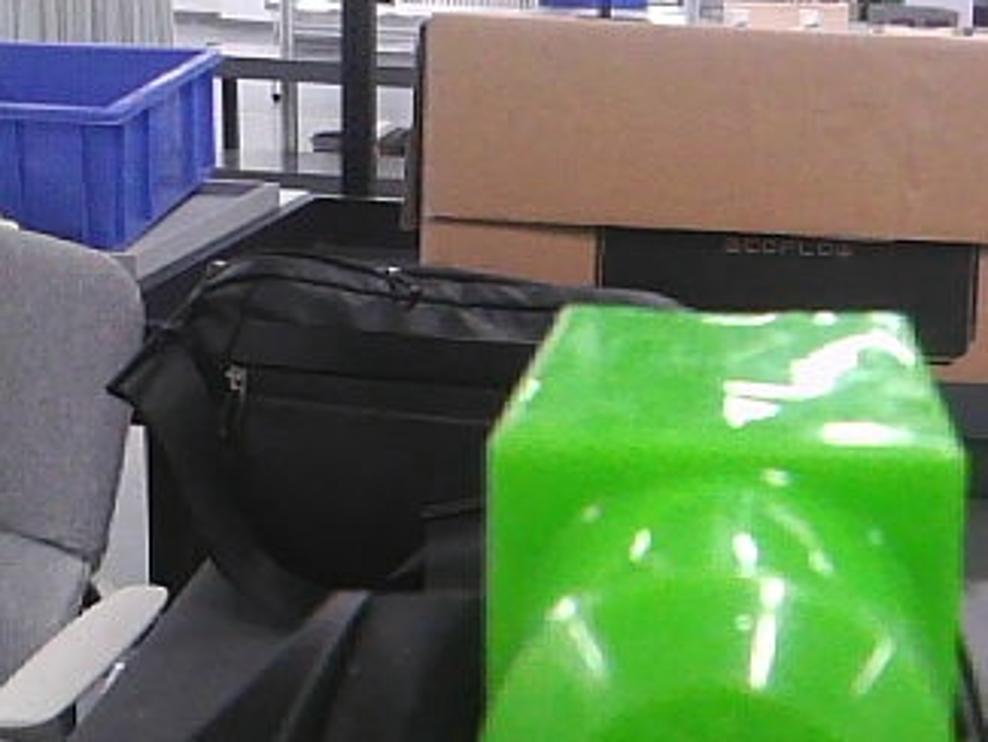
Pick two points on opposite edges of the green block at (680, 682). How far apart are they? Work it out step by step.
Physical size: about 2.7 cm
Edges: (486, 679), (963, 688)
Apparent size = sqrt((963 - 486)^2 + (688 - 679)^2) = 477 px
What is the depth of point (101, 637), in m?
1.016
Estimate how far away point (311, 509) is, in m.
0.775
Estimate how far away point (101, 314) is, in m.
1.187
